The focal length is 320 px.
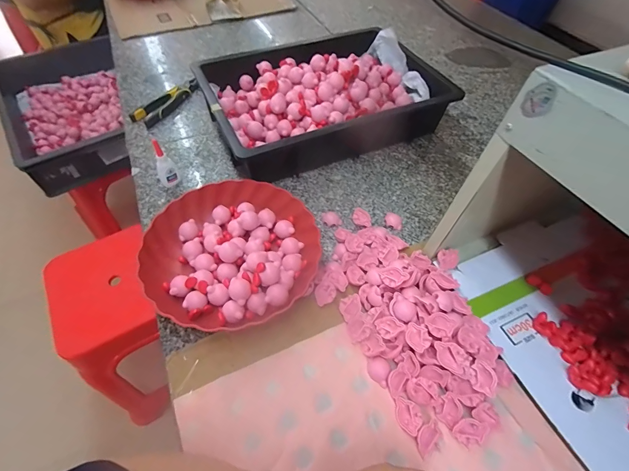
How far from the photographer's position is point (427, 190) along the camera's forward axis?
574 millimetres

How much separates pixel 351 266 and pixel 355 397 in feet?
0.55

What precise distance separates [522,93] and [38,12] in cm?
145.6

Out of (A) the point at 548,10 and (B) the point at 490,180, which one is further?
(A) the point at 548,10

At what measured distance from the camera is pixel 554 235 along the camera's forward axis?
19.48 inches

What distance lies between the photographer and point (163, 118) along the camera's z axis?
2.152ft

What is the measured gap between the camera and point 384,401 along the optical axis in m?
0.36

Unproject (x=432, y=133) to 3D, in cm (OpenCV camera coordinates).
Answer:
(24.5, -21.0, 66.4)

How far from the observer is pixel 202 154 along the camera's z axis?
1.988 feet

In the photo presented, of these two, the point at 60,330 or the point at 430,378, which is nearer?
the point at 430,378

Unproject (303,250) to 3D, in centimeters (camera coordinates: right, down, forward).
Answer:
(-1.7, 2.3, 46.8)

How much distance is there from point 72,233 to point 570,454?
226.4 cm

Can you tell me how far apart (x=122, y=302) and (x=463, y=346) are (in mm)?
673

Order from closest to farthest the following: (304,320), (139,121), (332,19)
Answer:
(304,320) < (139,121) < (332,19)

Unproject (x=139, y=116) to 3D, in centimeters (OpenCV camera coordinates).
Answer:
(-36.0, -24.4, 64.4)

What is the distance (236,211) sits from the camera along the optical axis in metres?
0.50

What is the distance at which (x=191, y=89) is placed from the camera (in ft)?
2.34

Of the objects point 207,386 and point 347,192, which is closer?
point 207,386

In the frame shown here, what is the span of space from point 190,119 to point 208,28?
41.8cm

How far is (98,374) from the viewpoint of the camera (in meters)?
0.66

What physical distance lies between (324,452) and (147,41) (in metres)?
1.01

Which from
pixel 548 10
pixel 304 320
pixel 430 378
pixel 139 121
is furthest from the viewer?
pixel 548 10

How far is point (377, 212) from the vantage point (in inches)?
21.14
